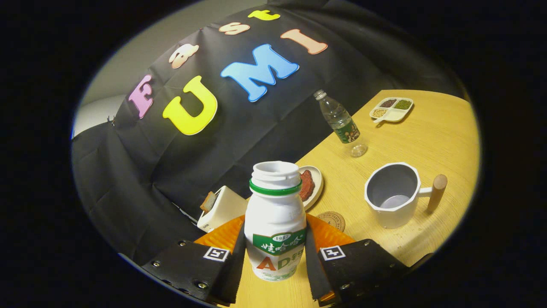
Along the camera's viewing axis, the spot at (324, 208) is 29 cm out.
The scene depth at the spot at (387, 205) is 16 cm.
When the spot at (293, 196) and the spot at (299, 106) are compared by camera distance, the farther is the spot at (299, 106).
Seen from the camera, the spot at (233, 124) lies at a depth of 61 cm.
The camera sees the spot at (339, 223) at a depth of 21 cm.
Looking through the camera, the spot at (323, 164) is about 44 cm away.
The 3D distance between the spot at (233, 124) and the spot at (387, 205) comes to 65 cm.
The distance of the spot at (339, 223) from the spot at (299, 106) is about 59 cm.
